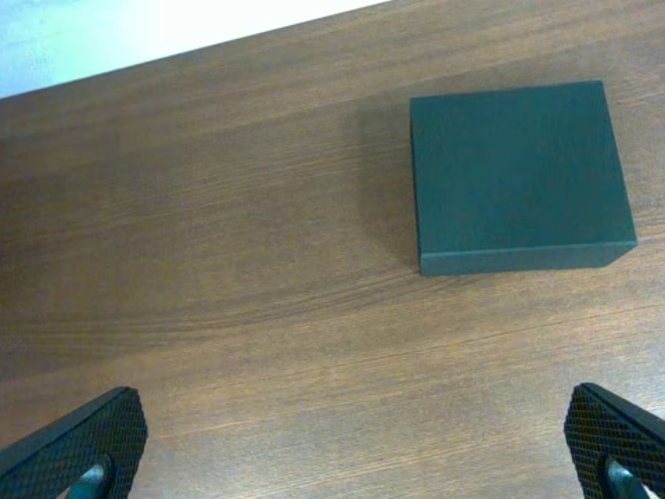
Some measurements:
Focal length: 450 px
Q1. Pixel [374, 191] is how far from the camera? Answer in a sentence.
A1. From where the picture was taken, pixel [374, 191] is about 0.553 metres away.

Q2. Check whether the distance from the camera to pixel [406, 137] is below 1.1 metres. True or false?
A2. True.

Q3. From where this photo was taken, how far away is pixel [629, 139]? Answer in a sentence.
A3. The distance from the camera to pixel [629, 139] comes out to 0.515 metres.

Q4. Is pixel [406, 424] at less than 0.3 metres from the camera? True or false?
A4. False.

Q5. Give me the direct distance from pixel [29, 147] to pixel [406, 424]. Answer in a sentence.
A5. Measured in 3D, the distance from pixel [29, 147] to pixel [406, 424] is 0.640 metres.

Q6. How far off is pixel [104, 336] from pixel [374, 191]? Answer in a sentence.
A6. The 3D distance between pixel [374, 191] and pixel [104, 336] comes to 0.373 metres.

